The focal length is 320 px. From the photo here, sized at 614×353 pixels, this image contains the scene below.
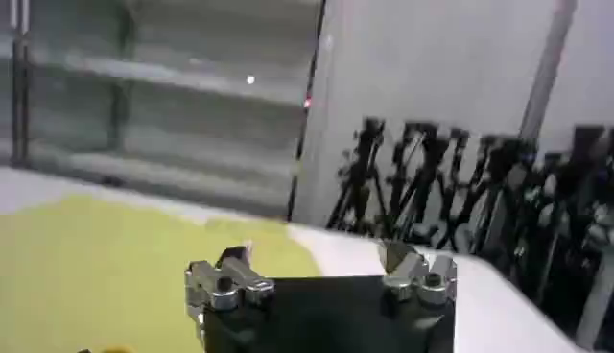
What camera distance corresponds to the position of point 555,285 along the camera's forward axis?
119.1 cm

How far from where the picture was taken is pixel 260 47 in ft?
4.782

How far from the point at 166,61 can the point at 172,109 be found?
0.739 ft

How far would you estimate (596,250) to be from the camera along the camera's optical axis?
1.105 metres

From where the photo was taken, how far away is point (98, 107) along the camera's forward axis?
138.8 centimetres

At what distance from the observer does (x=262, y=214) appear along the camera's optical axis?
1.503 m

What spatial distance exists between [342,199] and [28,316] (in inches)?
47.20

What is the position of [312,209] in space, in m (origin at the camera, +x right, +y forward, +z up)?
(0.007, 1.669, -0.141)

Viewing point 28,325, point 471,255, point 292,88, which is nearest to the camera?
point 28,325

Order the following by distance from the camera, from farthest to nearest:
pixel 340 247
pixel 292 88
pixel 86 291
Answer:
pixel 292 88 > pixel 340 247 > pixel 86 291

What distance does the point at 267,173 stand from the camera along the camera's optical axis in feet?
4.851

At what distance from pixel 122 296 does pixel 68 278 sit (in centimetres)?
7.6

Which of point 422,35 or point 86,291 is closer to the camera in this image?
point 86,291

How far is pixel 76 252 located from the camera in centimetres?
42.7

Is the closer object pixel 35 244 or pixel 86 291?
pixel 86 291

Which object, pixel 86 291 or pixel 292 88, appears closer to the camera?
pixel 86 291

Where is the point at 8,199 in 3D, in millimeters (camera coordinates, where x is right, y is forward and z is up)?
(-550, 571, -30)

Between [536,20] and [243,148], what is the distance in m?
1.547

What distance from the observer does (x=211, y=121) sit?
149.3cm

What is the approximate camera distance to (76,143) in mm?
1298

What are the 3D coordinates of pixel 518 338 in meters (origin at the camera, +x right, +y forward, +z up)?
(0.269, 0.406, -0.201)

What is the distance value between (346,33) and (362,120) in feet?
1.419

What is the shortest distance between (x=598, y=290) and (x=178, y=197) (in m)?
1.744
